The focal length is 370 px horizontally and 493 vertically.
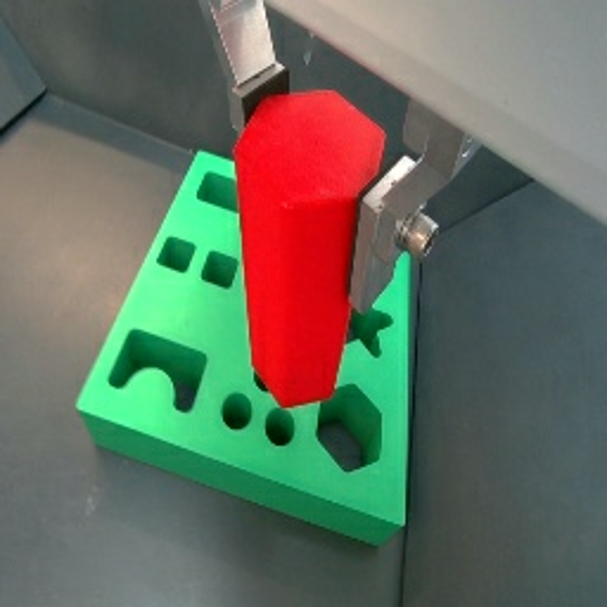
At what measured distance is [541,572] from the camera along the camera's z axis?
0.722 ft

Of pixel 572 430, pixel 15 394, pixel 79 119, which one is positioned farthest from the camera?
pixel 79 119

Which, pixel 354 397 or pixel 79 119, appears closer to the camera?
pixel 354 397

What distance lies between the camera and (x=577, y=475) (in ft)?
0.76

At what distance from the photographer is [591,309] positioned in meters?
0.28

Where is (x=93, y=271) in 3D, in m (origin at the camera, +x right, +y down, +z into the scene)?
(-0.196, -0.023, 0.355)

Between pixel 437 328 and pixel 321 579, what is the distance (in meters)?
0.20

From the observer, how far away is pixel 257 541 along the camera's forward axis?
0.27 meters

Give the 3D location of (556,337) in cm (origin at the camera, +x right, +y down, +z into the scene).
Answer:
(20.1, 2.0, 28.4)

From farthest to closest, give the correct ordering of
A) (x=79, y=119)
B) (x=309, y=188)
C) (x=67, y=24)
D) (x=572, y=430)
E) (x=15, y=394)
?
(x=79, y=119)
(x=67, y=24)
(x=15, y=394)
(x=572, y=430)
(x=309, y=188)

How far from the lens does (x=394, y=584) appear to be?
0.27 metres

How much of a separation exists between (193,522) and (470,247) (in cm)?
32.9

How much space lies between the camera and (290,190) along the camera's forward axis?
118 mm

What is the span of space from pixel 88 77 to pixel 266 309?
0.43 meters

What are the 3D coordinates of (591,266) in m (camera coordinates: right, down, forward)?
(0.236, -0.022, 0.293)

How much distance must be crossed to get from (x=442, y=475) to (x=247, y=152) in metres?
0.25

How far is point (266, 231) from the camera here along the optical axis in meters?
0.13

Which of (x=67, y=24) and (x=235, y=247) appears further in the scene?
(x=67, y=24)

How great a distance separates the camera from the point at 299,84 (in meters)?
0.40

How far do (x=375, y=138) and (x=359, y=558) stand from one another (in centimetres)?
23.8

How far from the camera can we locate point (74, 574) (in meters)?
0.24

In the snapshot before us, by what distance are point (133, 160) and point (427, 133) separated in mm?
414

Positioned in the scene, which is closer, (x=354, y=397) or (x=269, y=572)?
(x=269, y=572)
